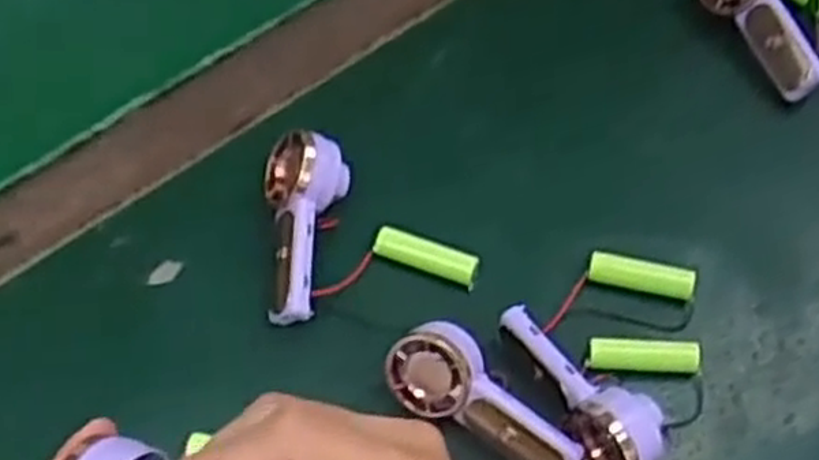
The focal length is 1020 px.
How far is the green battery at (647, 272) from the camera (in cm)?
48.2
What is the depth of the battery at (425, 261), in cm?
48.7
